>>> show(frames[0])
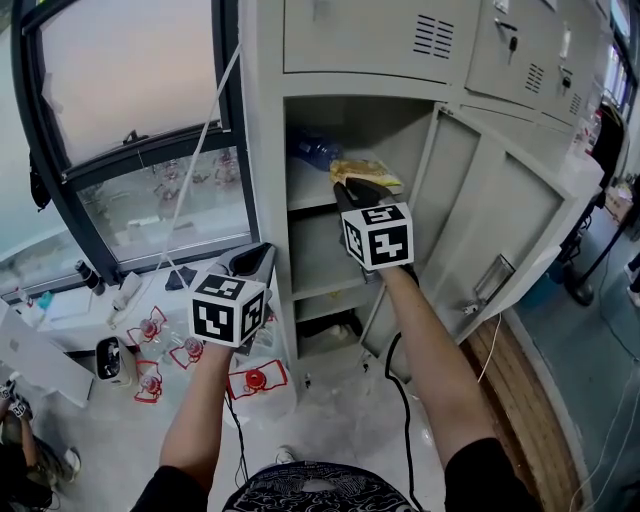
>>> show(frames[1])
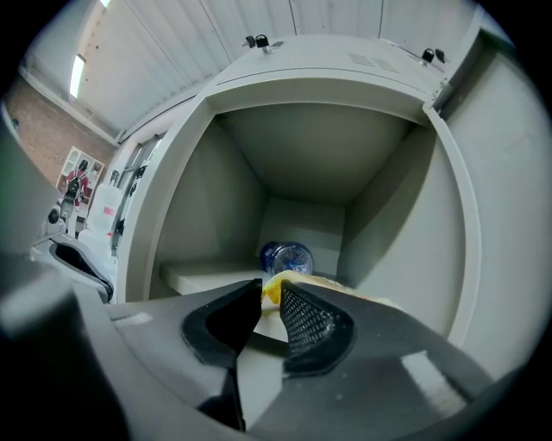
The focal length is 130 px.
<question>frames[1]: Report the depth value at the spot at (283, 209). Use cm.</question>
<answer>47.5</answer>
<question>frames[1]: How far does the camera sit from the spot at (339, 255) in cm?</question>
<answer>39.7</answer>
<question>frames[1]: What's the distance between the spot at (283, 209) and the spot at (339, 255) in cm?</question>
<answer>25.1</answer>
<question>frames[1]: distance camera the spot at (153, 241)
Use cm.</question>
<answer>9.7</answer>
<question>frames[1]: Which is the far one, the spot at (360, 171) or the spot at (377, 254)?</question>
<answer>spot at (360, 171)</answer>
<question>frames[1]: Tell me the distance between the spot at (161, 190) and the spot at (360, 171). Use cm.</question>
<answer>31.4</answer>
